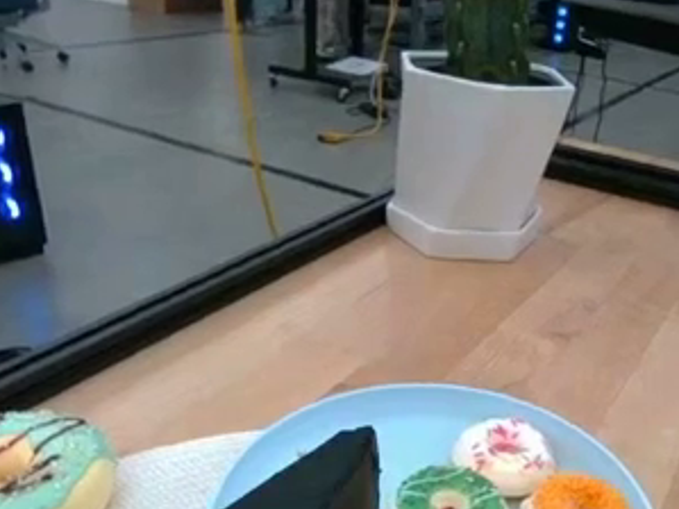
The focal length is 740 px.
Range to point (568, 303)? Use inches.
It's about 20.4 inches away.
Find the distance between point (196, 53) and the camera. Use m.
It's about 5.484 metres away.
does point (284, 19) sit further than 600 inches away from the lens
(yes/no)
No.
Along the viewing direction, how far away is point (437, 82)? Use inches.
Around 20.8 inches.
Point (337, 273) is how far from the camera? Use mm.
Around 557 millimetres.
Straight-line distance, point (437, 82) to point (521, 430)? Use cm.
Somewhere around 27.4 centimetres.
